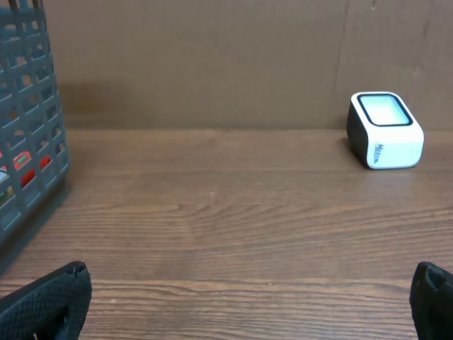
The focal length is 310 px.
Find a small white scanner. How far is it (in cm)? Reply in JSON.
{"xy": [386, 136], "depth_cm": 45.8}
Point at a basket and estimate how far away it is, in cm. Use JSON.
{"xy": [6, 160], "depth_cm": 29.7}
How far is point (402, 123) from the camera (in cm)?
47.5
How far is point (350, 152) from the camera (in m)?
0.535
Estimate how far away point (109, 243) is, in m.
0.344
